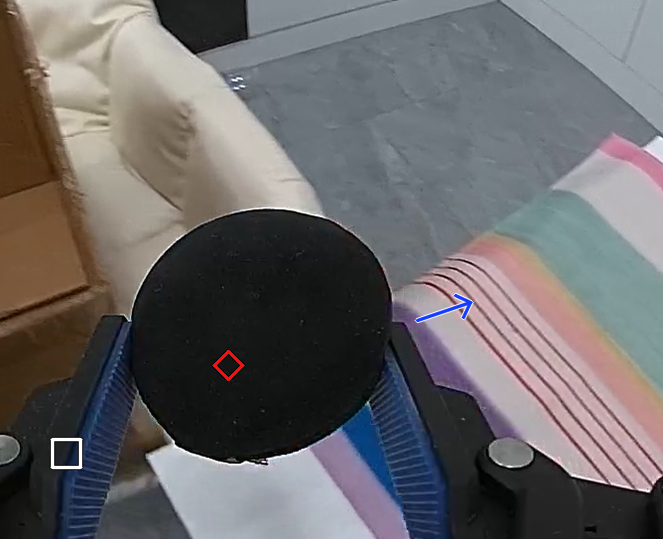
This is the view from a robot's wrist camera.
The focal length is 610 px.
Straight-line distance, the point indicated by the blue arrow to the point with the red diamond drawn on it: 33.6 centimeters.
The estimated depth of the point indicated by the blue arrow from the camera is 42.4 centimeters.
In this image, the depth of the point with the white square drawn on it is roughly 7.6 centimeters.
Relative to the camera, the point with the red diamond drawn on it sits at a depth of 10.9 centimeters.
